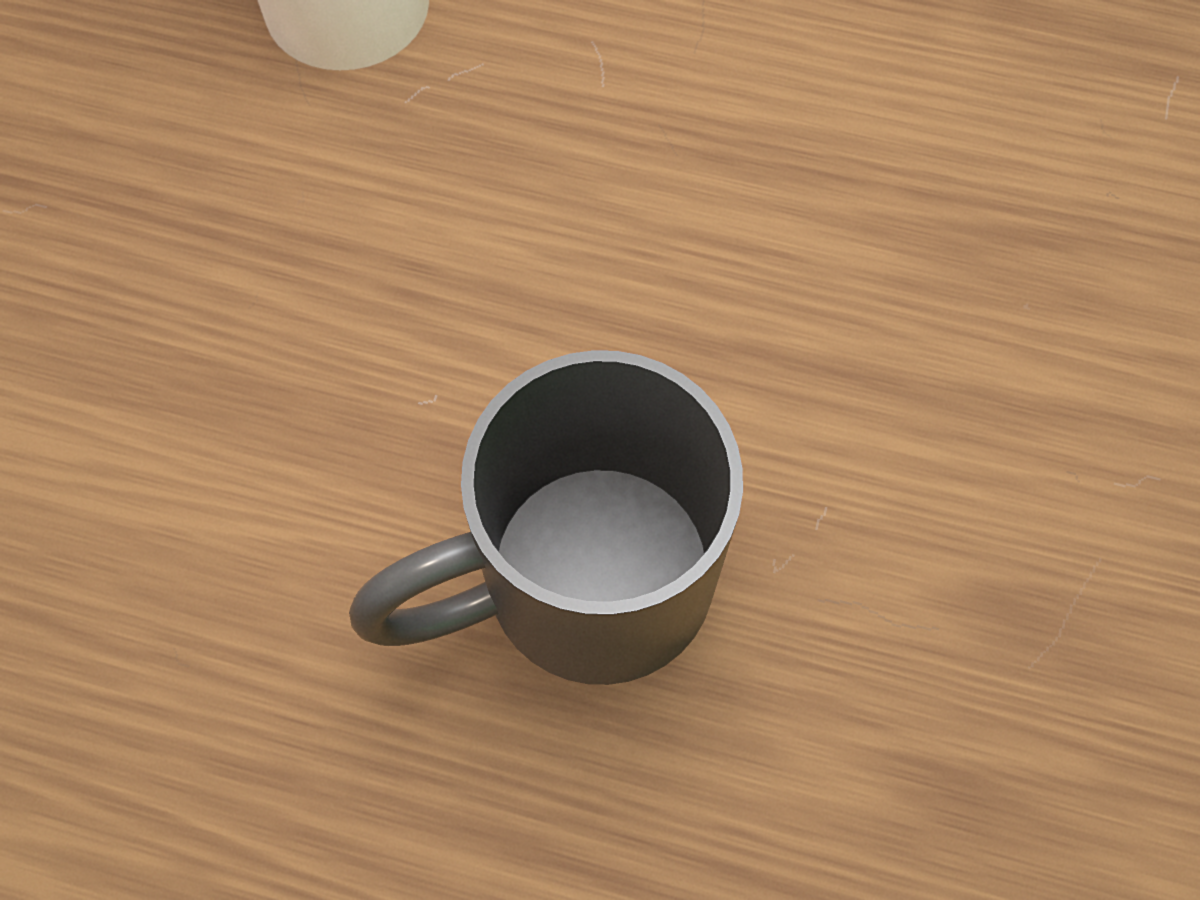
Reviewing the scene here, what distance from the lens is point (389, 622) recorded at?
33.3 centimetres

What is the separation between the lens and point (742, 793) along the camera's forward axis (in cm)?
36.0

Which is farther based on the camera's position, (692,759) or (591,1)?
(591,1)

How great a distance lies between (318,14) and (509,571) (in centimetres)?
22.8

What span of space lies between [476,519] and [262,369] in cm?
13.7

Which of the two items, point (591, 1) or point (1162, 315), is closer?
point (1162, 315)

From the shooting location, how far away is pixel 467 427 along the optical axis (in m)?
0.402

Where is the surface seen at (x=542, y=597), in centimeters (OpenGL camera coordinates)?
(-1.3, -3.5, -29.8)

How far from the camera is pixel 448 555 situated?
0.311m

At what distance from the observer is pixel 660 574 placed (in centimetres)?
38.0

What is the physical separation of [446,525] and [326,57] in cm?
17.8

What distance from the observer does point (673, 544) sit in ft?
1.257

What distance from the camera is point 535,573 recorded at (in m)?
0.380

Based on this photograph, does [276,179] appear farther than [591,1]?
No

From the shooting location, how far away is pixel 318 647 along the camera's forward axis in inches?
14.78

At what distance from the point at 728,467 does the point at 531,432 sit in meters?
0.062

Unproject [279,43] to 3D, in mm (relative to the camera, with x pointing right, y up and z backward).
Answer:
(-114, 145, -455)

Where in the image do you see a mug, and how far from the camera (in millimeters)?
(580, 522), 386 millimeters
